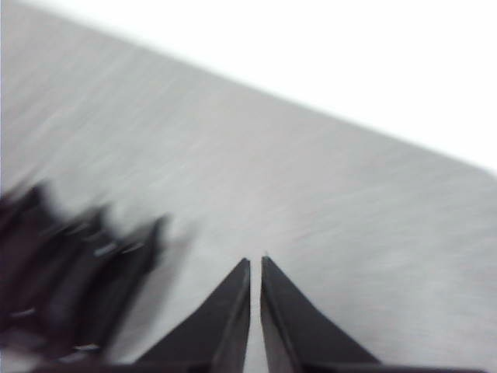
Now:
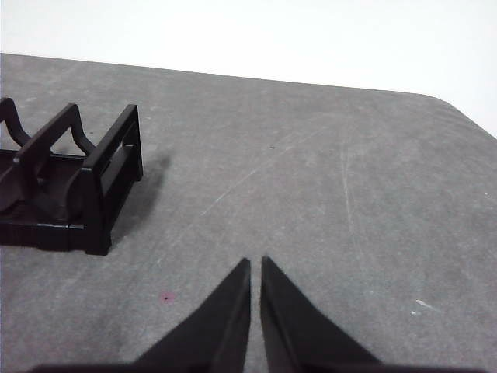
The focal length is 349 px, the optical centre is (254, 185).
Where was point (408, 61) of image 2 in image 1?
[478, 137]
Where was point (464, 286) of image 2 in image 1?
out of view
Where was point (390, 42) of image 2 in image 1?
[465, 114]
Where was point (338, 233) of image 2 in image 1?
out of view
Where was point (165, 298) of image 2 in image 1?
out of view
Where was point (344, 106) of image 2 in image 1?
[389, 176]
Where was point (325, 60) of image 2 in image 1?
[386, 112]
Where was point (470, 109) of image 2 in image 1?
out of view
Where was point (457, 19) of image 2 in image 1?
out of view
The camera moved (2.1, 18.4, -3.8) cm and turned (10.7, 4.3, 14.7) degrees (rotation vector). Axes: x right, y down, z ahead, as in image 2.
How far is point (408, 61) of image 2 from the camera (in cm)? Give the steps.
Same point in image 1: (478, 137)
Lens distortion: small
With the camera's turn undone = (478, 137) rotated by (-10.7, -4.3, -14.7) degrees = (429, 154)
Parallax in y = 154 − 61 = 93 px
Pixels from centre = 154 − 185 = -31 px
Depth = (focal length × move down − pixels from centre × move ahead) ÷ parallax = (349 × 18.4 − (-31) × (-3.8)) ÷ 93 = (6421.6 − 117.8) ÷ 93 = 6303.8 ÷ 93 = 67.8 cm
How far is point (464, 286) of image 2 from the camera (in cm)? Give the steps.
Same point in image 1: out of view, so can't triangulate
Depth ≈ 28.9 cm
